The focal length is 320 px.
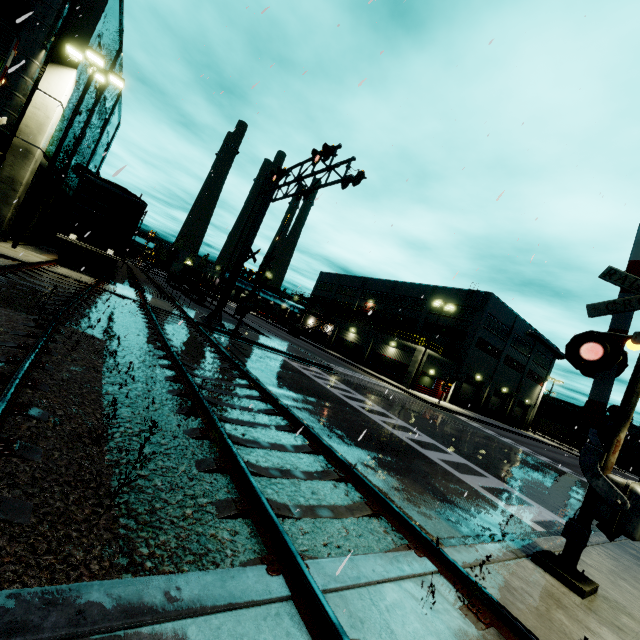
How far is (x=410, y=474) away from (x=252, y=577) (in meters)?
5.96

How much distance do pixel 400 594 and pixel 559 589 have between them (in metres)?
3.15

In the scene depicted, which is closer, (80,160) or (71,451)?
(71,451)

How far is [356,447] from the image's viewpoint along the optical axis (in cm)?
792

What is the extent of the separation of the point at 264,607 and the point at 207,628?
46 cm

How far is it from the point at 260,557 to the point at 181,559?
65 cm

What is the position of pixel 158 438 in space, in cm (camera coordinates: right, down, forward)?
(-214, 157, 423)

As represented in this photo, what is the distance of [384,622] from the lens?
2664 mm

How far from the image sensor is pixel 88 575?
2.19m

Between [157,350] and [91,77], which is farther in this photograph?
[91,77]

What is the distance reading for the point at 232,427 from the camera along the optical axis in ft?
18.0

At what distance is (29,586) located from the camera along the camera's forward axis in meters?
1.94

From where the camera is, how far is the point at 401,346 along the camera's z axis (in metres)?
38.1

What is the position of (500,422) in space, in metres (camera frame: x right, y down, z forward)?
(26.70, 15.16, 47.34)

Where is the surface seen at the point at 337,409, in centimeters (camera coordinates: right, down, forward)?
(62, 316, 1129)

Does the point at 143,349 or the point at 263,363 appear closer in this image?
the point at 143,349

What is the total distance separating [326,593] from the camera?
8.89ft

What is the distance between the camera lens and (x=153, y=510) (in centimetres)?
300

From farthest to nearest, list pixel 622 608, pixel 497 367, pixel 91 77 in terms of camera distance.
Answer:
pixel 497 367 > pixel 91 77 > pixel 622 608

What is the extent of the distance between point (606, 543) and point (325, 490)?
316 inches

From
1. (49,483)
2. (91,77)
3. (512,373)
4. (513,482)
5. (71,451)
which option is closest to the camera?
(49,483)

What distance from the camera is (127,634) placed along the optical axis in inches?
72.1

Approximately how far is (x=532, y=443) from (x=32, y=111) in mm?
48583
